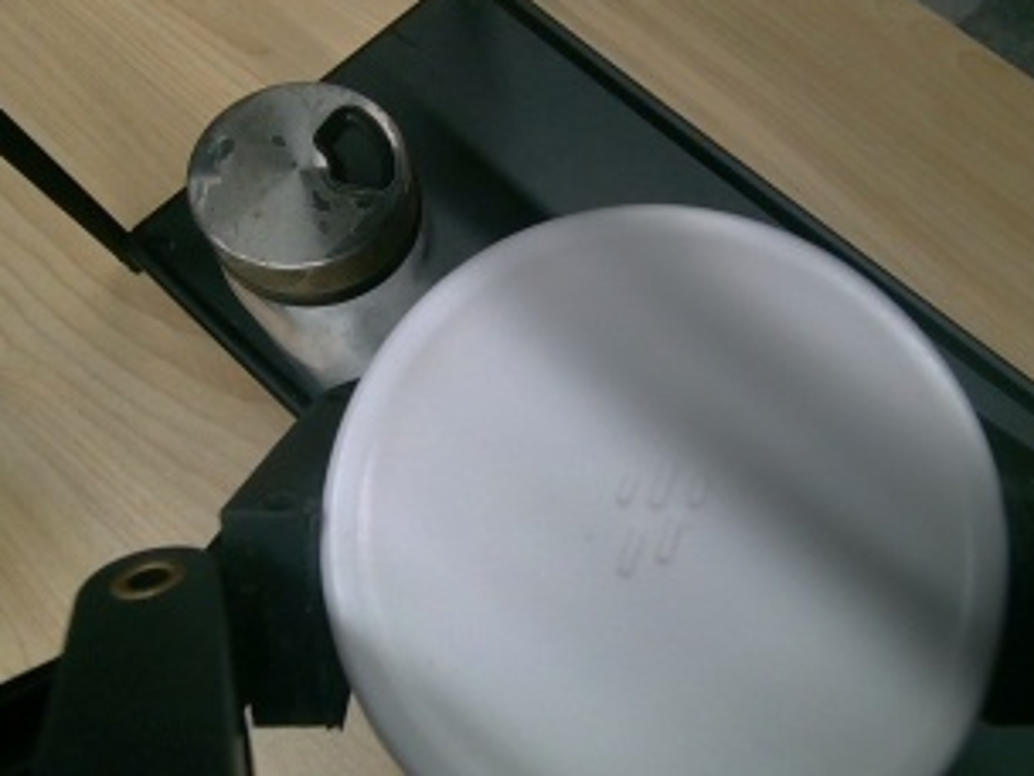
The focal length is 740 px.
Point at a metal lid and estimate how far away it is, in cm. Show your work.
Pixel: (301, 175)
Opposite edges: (256, 93), (356, 294)
Size in pixels = sqrt((356 - 256)^2 + (294 - 93)^2) = 225 px
Real size: about 5.7 cm
Distance = focal length * real size / size in pixels = 740 * 5.7 / 225 = 18.7 cm
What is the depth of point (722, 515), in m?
0.059
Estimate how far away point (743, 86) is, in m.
0.345
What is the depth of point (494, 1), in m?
0.336
